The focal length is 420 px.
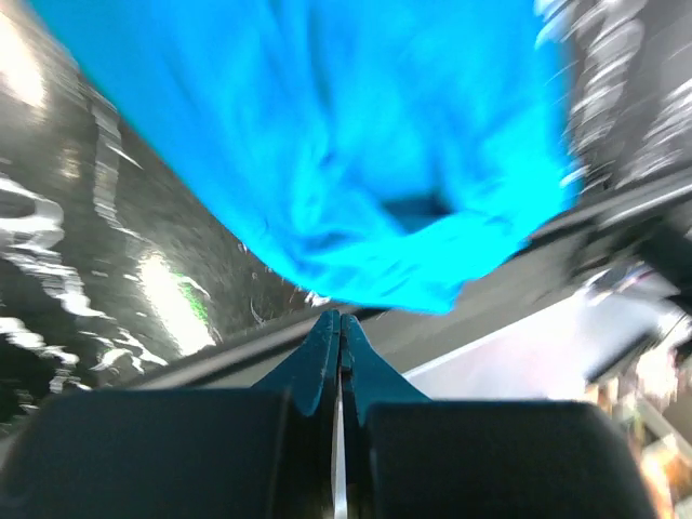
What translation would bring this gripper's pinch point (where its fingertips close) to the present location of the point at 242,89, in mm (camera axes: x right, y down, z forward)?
(-43, -94, 31)

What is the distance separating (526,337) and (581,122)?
30.3 cm

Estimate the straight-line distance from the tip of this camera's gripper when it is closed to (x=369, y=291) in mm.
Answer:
147

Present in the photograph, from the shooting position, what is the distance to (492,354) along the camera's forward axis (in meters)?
0.513

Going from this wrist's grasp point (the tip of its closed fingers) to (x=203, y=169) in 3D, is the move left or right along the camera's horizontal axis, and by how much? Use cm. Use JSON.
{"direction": "left", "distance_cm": 6.6}

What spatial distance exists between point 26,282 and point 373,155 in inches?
7.28

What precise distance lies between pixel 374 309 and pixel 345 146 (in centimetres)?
15.6

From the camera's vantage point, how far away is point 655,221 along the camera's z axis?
16.96 inches

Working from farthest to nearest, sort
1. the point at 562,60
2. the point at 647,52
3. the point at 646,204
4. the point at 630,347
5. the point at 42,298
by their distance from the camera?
the point at 630,347
the point at 646,204
the point at 647,52
the point at 562,60
the point at 42,298

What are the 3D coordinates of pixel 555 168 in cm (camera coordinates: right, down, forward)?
(15.1, -7.0, 30.5)

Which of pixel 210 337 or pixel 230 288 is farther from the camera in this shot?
pixel 210 337

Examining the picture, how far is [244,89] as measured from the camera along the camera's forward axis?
181 millimetres

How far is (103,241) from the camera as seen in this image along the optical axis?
20.5 cm

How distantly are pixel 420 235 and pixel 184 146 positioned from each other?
0.150 metres

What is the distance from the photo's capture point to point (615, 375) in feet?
2.856

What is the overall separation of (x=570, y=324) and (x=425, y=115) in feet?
1.486

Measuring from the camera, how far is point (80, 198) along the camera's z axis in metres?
0.186

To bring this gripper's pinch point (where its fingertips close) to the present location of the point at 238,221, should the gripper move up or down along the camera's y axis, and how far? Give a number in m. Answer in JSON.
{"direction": "up", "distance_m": 0.042}

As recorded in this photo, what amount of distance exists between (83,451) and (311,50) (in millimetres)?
185

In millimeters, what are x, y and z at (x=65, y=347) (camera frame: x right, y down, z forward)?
(-161, 48, 238)

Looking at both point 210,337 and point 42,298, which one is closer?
point 42,298

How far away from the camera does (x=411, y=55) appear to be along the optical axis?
200 millimetres

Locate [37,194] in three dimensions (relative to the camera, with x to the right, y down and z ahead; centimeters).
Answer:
(-13.2, -2.9, 17.7)

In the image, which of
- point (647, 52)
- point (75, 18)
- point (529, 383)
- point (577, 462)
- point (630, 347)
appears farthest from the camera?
point (630, 347)

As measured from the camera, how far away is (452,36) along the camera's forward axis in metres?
0.200

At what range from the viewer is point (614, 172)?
1.182ft
